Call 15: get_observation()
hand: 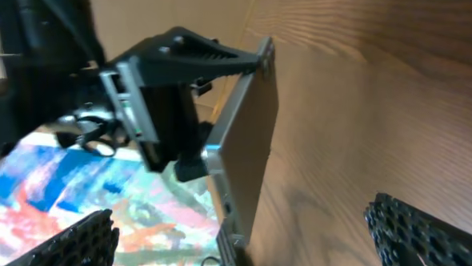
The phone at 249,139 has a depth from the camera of 165 millimetres.
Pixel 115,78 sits 165 millimetres from the camera.
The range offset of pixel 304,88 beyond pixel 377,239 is 332 millimetres.
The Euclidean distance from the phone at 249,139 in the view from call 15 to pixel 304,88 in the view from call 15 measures 287 millimetres.
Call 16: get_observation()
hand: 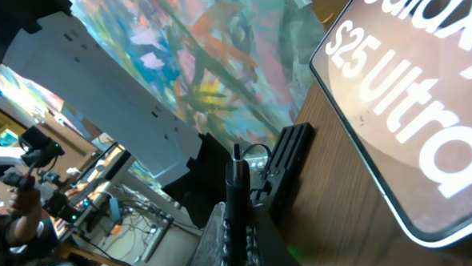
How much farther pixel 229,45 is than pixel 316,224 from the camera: 598 millimetres.
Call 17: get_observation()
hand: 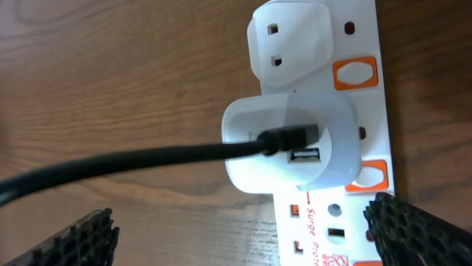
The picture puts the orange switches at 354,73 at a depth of 133 millimetres.
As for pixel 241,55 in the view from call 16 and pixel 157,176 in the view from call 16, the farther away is pixel 241,55 in the view from call 16.
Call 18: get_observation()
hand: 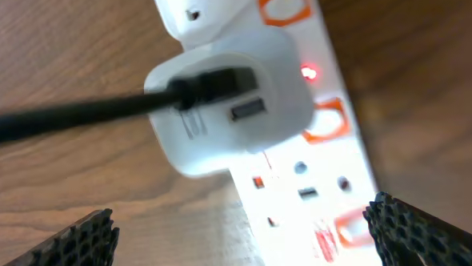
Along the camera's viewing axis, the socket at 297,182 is 128 millimetres out.
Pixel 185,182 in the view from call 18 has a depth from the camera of 177 millimetres.
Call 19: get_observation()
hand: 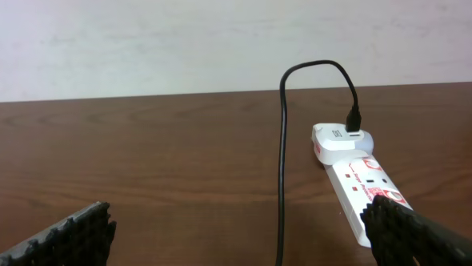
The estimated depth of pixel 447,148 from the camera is 385 millimetres.
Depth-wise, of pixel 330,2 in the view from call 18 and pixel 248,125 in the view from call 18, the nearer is pixel 248,125 in the view from call 18.
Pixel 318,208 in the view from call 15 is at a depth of 341 millimetres.
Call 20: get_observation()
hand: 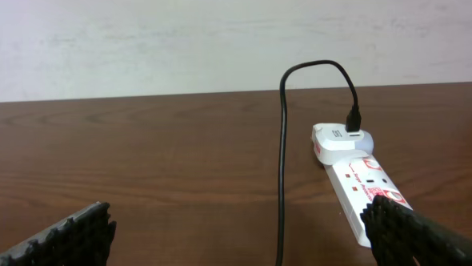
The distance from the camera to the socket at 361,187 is 298 millimetres.
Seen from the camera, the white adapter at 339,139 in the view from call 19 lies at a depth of 327 millimetres.
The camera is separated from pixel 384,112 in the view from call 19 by 485 millimetres.
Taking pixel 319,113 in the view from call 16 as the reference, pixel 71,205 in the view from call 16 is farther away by 733 millimetres.
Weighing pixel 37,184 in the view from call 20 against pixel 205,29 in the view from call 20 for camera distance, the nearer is pixel 37,184 in the view from call 20.
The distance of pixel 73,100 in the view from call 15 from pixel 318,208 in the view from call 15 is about 300 millimetres.
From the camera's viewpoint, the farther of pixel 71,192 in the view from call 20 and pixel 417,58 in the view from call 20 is pixel 417,58 in the view from call 20.
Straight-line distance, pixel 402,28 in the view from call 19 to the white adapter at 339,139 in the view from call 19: 387 millimetres.
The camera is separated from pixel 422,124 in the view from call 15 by 238 millimetres.
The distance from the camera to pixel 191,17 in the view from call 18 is 121 millimetres.
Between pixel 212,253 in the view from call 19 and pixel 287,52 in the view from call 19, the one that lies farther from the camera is pixel 287,52 in the view from call 19.
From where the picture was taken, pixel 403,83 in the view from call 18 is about 127 millimetres away.
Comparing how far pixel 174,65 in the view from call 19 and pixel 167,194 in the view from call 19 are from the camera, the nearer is pixel 167,194 in the view from call 19.
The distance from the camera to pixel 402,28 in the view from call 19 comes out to 547 millimetres.
